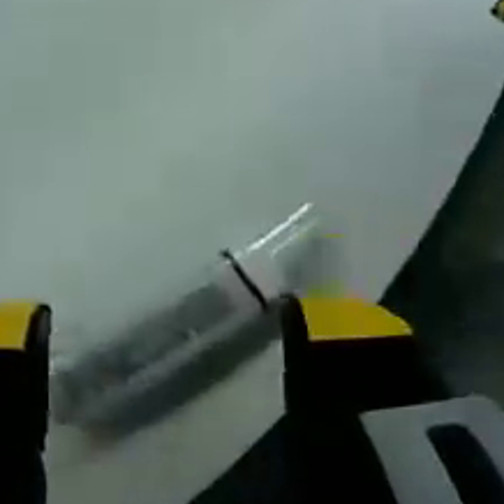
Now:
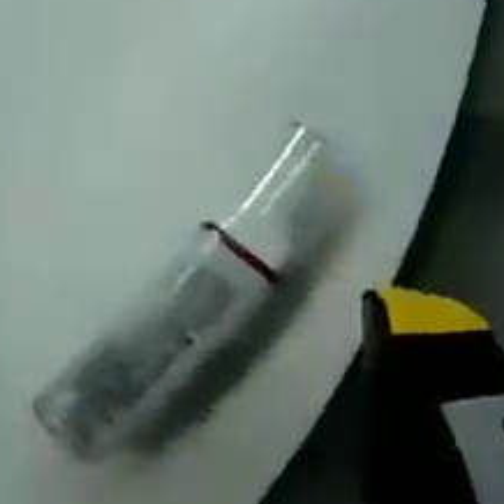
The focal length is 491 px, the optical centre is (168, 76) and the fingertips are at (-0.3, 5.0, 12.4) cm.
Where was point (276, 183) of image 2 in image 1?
[284, 235]
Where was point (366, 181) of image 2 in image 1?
[347, 257]
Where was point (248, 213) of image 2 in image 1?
[258, 251]
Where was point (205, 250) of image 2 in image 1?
[218, 271]
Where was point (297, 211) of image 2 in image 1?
[295, 261]
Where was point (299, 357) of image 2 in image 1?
[270, 370]
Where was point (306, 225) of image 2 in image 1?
[299, 272]
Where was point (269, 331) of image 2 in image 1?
[252, 347]
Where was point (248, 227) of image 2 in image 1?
[255, 262]
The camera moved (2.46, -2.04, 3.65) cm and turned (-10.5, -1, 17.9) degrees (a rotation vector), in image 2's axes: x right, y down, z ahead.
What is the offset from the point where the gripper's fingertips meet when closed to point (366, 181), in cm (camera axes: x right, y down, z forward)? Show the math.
In image 1: (347, 257)
Lens distortion: too large to triangulate
Depth ≈ 15.3 cm
Right of the camera ≈ 6.7 cm
Down from the camera ≈ 3.5 cm
From the fingertips = (right, down, depth) − fingertips = (6.7, 3.5, 15.3) − (-0.3, 5.0, 12.4) = (7.0, -1.5, 2.9) cm
Would closing now pinch that exact spot? no
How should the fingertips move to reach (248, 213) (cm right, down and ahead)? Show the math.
In image 1: (258, 251)
Lens distortion: large, but it has little effect on this depth
With the camera's turn undone = (258, 251) rotated by (10.5, 1, -17.9) degrees = (297, 121)
Parallax in y = 121 − 213 = -92 px
Pixels from centre = 121 − 76 = 45 px
Depth = (focal length × move down − pixels from centre × move ahead) / parallax = (491 × (-2.04) − 45 × 3.65) / (-92) = (-1001.64 − 164.25) / (-92) = -1165.89 / (-92) = 12.7 cm
Right of the camera ≈ 2.1 cm
Down from the camera ≈ 3.7 cm
From the fingertips = (right, down, depth) − fingertips = (2.1, 3.7, 12.7) − (-0.3, 5.0, 12.4) = (2.4, -1.3, 0.3) cm
Would closing now pinch that exact spot? maybe
